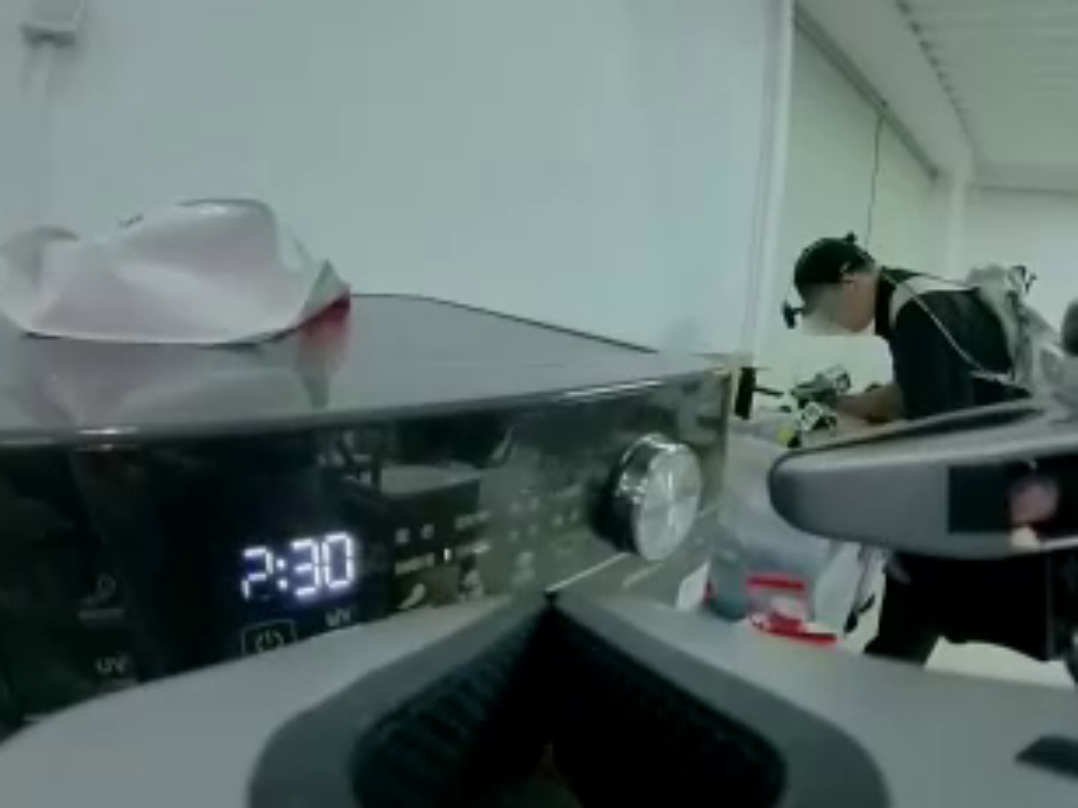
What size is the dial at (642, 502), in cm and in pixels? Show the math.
Real span ≈ 6.1 cm
Opposite edges: (619, 550), (674, 440)
Apparent span = sqrt((674 - 619)^2 + (550 - 440)^2) = 123 px
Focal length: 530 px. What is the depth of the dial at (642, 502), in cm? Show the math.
Depth = focal length * real span / apparent span = 530 * 6.1 / 123 = 26.3 cm
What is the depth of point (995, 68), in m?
2.48
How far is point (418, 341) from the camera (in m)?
0.33
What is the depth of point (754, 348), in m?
1.77
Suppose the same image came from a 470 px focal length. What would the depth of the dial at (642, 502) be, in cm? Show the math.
Depth = focal length * real span / apparent span = 470 * 6.1 / 123 = 23.3 cm
